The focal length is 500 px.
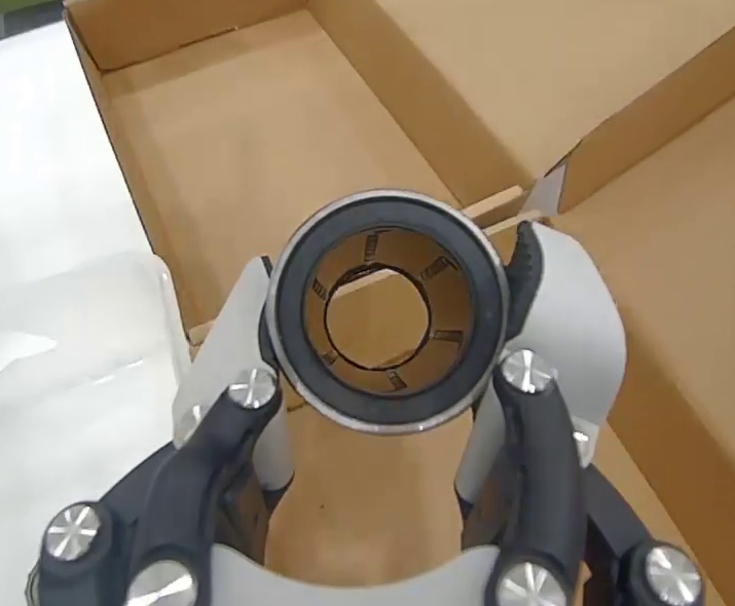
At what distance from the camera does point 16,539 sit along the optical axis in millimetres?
272

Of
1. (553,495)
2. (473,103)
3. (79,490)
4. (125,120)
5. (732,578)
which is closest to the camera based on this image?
(553,495)

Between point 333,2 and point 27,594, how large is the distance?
46.4 centimetres

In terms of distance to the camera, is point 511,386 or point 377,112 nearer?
point 511,386

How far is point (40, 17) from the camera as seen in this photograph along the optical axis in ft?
4.27

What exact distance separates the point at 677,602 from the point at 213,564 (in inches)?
2.49

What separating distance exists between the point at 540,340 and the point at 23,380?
322 mm

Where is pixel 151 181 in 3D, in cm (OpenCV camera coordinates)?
(-16.5, -9.1, 36.5)

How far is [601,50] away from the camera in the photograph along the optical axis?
0.30m

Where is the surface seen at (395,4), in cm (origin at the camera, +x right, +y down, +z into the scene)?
(1.9, -22.5, 35.1)

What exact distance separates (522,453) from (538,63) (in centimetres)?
30.5

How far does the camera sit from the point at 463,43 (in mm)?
326

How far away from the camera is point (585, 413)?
8.9 cm

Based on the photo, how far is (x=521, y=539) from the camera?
2.62 inches

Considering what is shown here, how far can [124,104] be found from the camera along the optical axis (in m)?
0.40

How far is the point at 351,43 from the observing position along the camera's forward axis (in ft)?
1.34

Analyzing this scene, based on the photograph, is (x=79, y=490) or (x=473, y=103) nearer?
(x=79, y=490)

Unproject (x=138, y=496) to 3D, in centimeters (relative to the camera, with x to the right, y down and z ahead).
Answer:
(-3.7, 3.1, 8.0)

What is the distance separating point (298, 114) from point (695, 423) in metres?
0.34

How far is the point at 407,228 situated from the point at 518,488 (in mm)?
55

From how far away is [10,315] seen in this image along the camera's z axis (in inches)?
9.55

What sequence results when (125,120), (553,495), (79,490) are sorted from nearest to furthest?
1. (553,495)
2. (79,490)
3. (125,120)

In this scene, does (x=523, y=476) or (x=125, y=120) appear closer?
(x=523, y=476)
